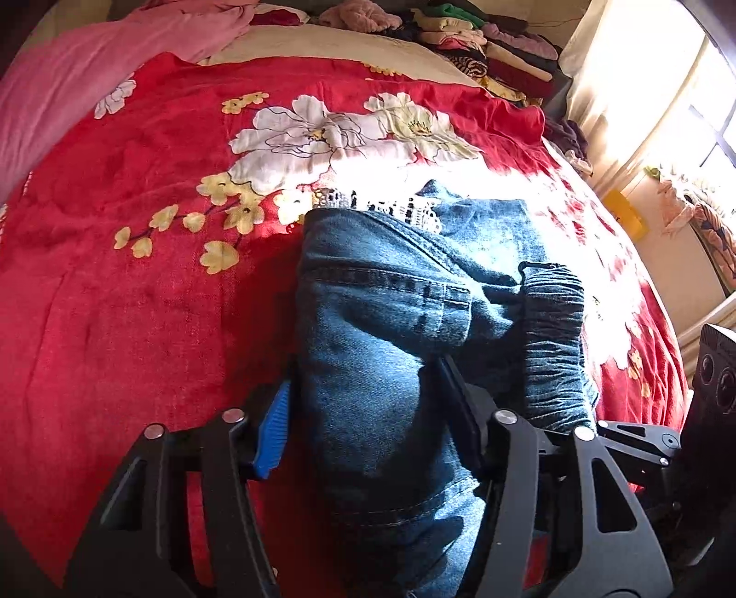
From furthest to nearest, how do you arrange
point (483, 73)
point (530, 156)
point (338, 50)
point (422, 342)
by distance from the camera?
point (483, 73) → point (338, 50) → point (530, 156) → point (422, 342)

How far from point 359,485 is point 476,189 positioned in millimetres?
250

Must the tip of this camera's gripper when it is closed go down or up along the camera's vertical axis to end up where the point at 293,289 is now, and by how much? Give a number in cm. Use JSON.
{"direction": "up", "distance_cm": 3.7}

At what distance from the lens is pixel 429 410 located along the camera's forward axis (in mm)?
94

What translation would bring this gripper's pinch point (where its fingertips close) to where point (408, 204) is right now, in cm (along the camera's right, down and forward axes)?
(2.2, -8.3, 1.6)

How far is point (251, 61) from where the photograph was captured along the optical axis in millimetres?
299

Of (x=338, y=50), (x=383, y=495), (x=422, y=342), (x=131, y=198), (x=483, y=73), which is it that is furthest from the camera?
(x=483, y=73)

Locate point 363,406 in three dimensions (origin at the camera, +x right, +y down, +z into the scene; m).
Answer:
(-0.001, 0.038, 0.090)

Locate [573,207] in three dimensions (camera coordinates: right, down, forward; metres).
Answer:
(0.301, -0.126, 0.319)

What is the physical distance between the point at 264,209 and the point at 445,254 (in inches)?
4.29

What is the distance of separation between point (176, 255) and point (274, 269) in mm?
60

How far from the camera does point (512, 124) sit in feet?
1.30

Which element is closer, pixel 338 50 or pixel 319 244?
pixel 319 244

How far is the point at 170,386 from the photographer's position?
0.327ft

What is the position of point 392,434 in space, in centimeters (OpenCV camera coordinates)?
(0.8, 4.7, 8.6)

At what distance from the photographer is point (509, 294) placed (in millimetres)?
124

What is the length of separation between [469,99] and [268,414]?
0.50 metres

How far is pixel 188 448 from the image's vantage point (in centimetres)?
6.2

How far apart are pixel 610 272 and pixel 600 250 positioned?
32 mm

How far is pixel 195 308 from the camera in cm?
12.2

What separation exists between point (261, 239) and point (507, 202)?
0.581 ft

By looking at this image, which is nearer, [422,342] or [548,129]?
[422,342]

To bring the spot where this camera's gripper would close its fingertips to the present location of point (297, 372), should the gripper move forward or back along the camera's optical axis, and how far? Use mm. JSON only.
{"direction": "back", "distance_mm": 28}

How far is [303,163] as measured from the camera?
18.8cm

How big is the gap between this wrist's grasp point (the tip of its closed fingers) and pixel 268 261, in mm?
75

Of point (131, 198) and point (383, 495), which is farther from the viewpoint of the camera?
point (131, 198)

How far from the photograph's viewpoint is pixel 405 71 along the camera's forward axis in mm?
566
